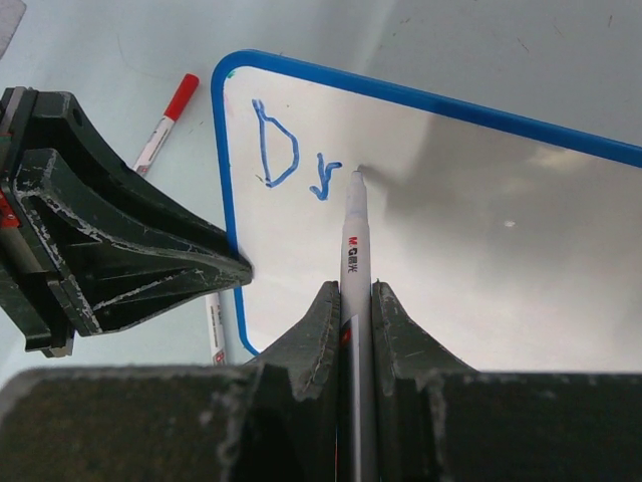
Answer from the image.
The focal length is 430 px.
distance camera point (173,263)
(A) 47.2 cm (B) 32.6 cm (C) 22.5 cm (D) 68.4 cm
C
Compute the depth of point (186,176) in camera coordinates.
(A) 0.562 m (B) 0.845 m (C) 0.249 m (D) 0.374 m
D
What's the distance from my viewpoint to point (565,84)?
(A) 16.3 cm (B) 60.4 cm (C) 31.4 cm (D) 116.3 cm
C
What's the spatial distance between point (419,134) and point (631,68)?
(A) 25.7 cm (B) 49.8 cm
A
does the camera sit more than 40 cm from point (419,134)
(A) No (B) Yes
A
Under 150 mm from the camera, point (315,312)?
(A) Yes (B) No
A
